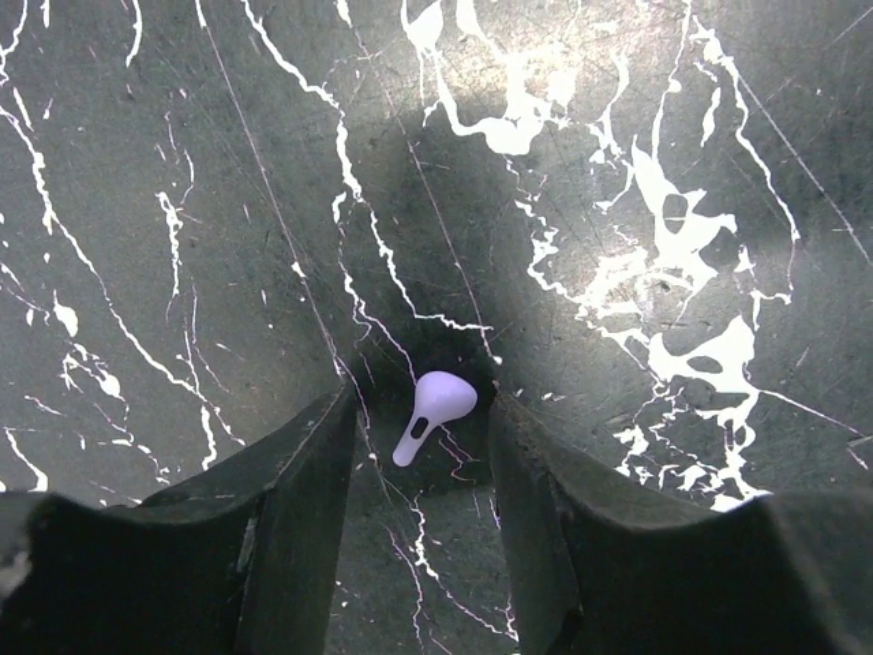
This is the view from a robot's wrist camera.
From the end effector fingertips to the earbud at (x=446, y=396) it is 1.3 cm.
